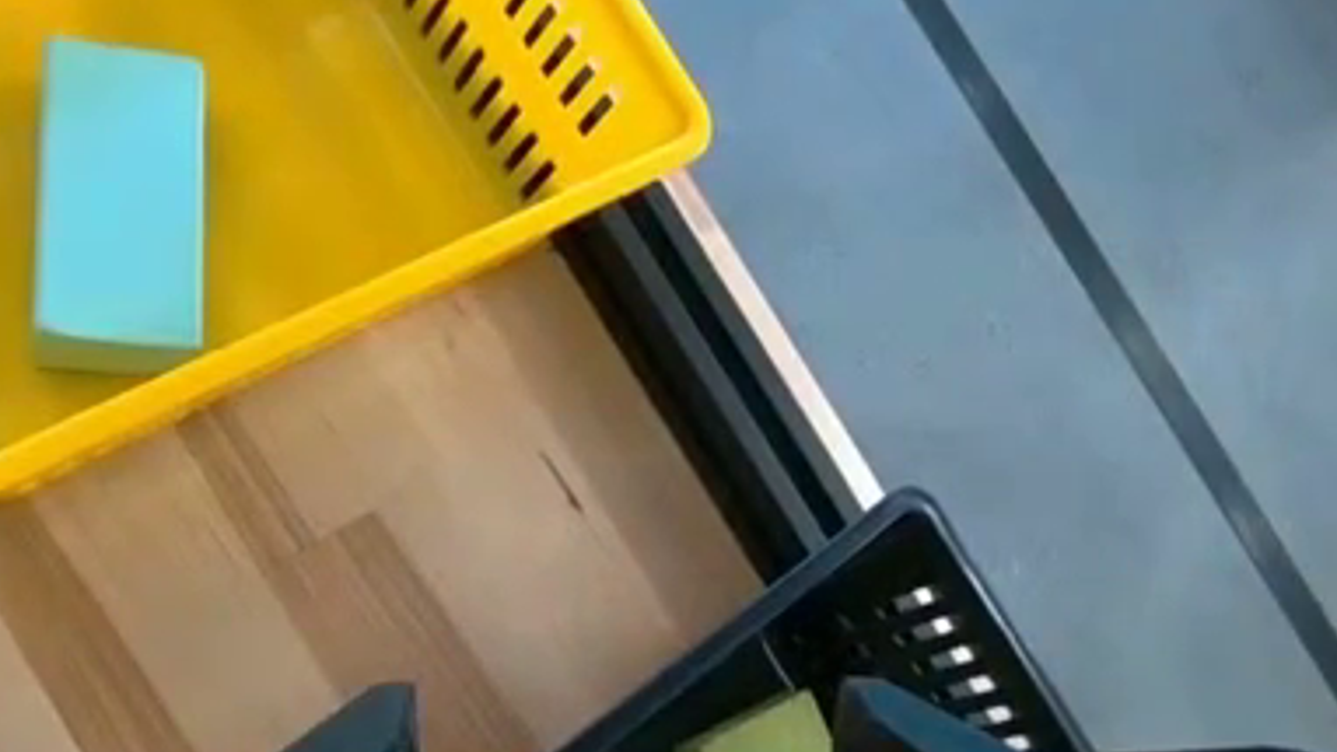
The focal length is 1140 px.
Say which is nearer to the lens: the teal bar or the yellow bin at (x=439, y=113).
Looks like the teal bar.
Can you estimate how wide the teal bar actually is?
Roughly 0.029 meters.
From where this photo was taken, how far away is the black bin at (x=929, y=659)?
It's roughly 0.229 meters from the lens.
